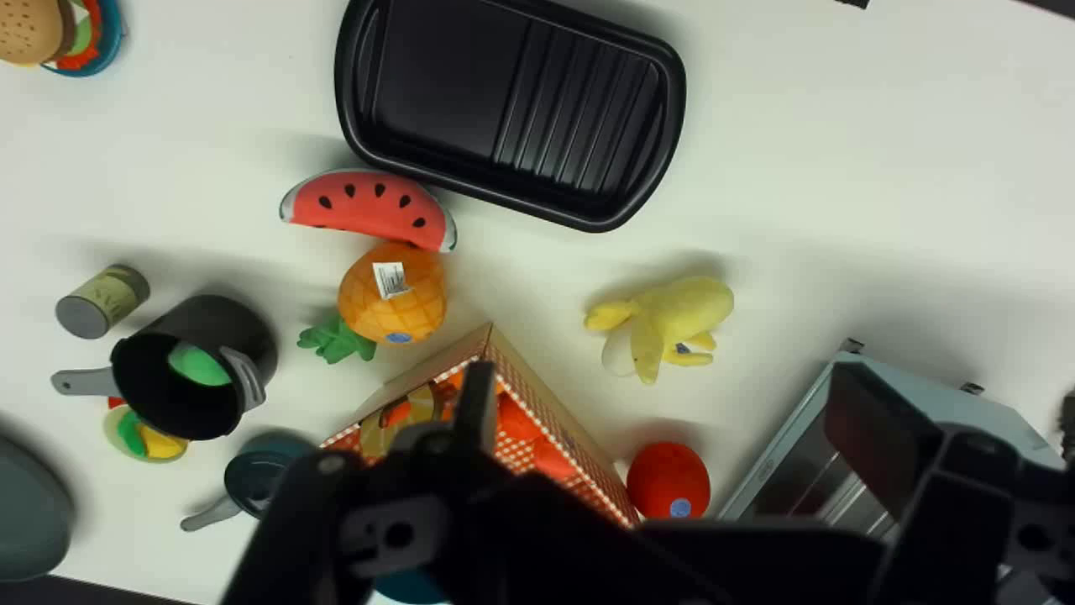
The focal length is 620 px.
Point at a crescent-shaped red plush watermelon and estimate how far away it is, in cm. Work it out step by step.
Pixel: (367, 202)
Edges: (292, 189), (454, 221)
Size in pixels = sqrt((454 - 292)**2 + (221 - 189)**2) = 165 px
Real size ~ 12.4 cm
Distance from the camera = focal length * real size / size in pixels = 620 * 12.4 / 165 = 46.6 cm
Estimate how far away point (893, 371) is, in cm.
57.1
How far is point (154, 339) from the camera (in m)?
0.540
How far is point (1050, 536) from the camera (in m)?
0.112
